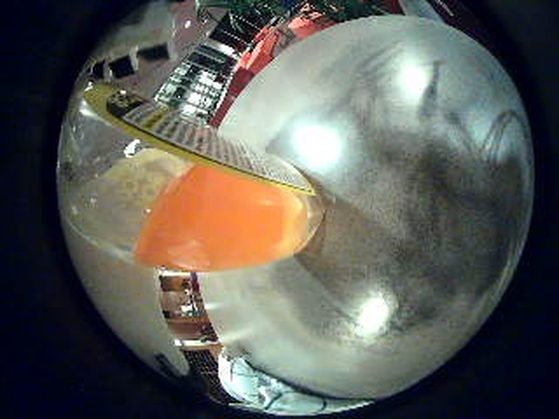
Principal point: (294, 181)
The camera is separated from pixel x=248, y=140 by 0.164 m.
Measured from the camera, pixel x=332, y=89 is 0.081 m away.
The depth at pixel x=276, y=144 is 0.115 m.
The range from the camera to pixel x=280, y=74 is 0.145 m.
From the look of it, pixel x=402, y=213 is 0.045 m from the camera.
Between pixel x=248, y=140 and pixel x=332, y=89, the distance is 0.122 m.
